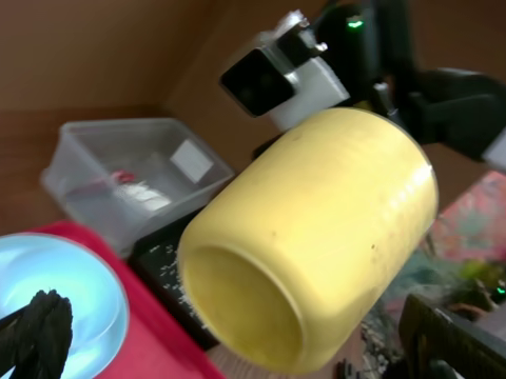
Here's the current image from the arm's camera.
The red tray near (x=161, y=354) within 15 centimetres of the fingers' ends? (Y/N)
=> N
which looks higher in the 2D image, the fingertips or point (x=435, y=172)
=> In the 2D image, point (x=435, y=172) appears higher than the fingertips.
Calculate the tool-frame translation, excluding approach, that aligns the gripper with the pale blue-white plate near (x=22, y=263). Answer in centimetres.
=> You'd move 24.0 centimetres left and 17.1 centimetres down.
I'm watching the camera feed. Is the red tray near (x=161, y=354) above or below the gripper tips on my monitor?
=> In the shot, the red tray near (x=161, y=354) is below the gripper tips.
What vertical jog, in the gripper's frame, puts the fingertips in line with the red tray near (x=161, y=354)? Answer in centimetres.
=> The gripper should go 29.3 centimetres down.
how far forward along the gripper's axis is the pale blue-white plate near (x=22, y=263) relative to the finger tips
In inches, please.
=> I'd say 9.3 inches.
